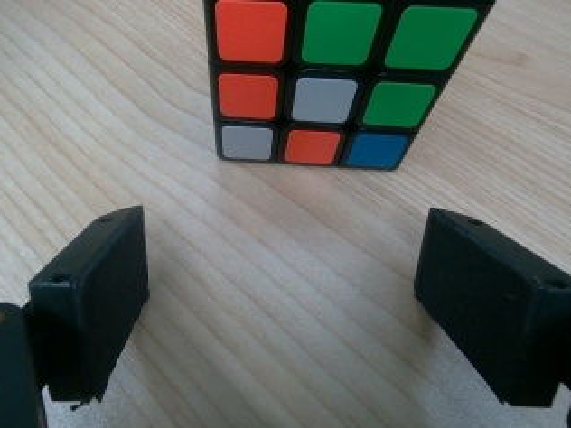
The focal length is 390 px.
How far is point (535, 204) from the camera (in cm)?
11.5
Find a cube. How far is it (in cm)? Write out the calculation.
Location: (340, 82)
Edge pixels: (210, 84), (447, 84)
Size in the image = 447 - 210 = 237 px
Physical size ≈ 5.5 cm
Distance from the camera = focal length * physical size / size in the image = 390 * 5.5 / 237 = 9.1 cm
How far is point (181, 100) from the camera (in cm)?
13.6
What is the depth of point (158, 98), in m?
0.14
